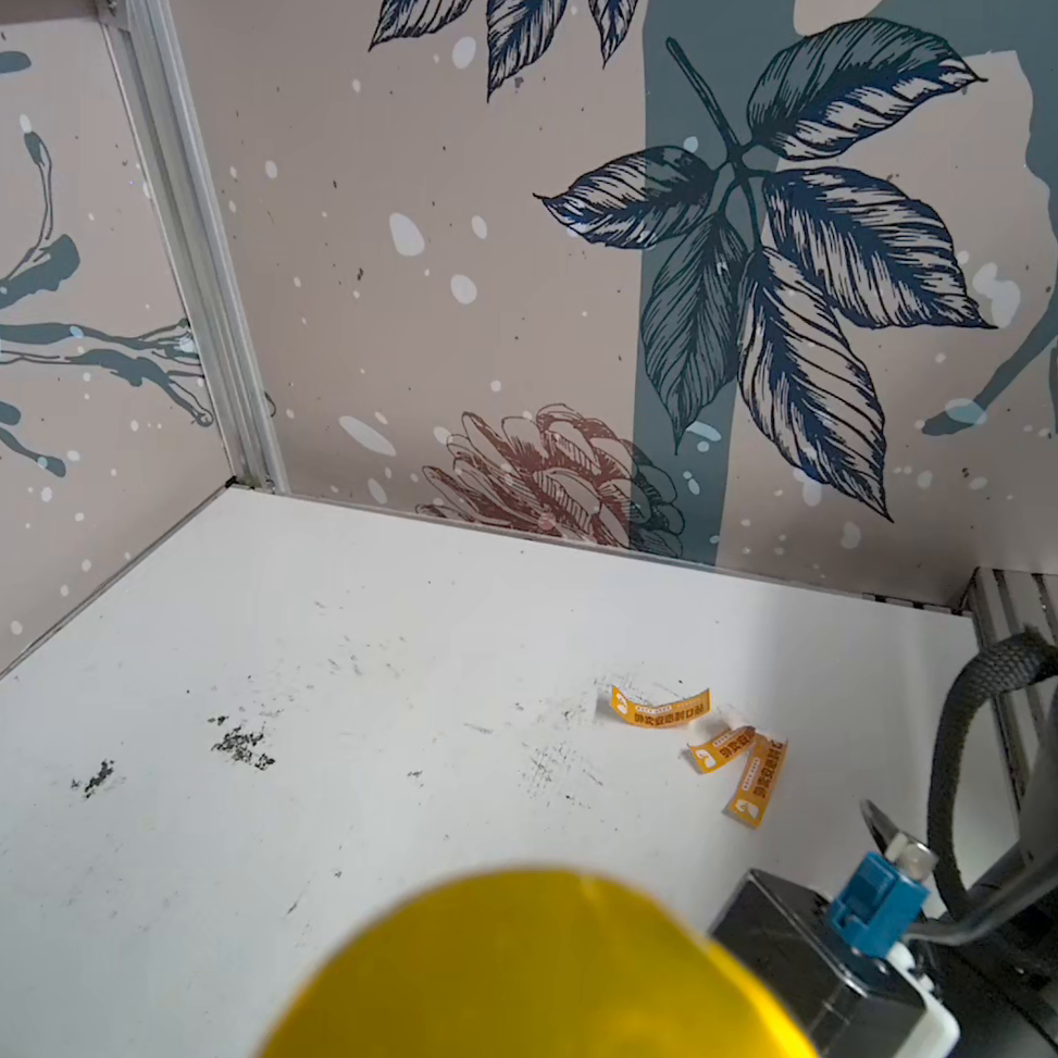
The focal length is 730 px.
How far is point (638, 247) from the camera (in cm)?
55.4
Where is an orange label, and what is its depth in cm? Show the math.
Position in the image: (751, 799)
Opposite edges: (742, 822), (774, 740)
Size in the image = √((774 − 742)² + (822 − 740)²) = 88 px
Actual size ≈ 5.9 cm
Distance = focal length × actual size / size in the image = 730 × 5.9 / 88 = 48.9 cm
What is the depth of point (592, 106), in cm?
50.7
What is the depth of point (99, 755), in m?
0.50
